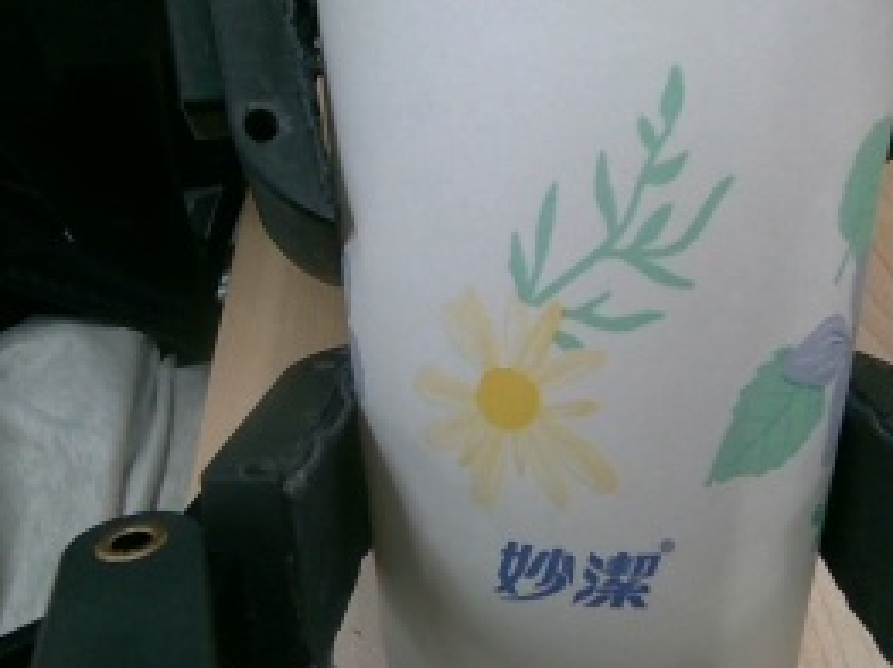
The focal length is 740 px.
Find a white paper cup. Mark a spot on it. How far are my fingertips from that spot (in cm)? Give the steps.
Where the fingertips would meet: at (582, 400), depth: about 11.2 cm
White paper cup: at (611, 107), depth: about 6.2 cm
Forward = object depth - fingertip depth = 6.2 - 11.2 = -5.0 cm
Right of the fingertips: about -0.1 cm
Down from the fingertips: about -2.7 cm
Straight-line distance = sqrt(forward^2 + right^2 + down^2) = sqrt((-5.0)^2 + (-0.1)^2 + (-2.7)^2) = 5.7 cm
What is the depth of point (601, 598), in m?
0.08
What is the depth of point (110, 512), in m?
0.24
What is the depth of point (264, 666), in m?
0.07
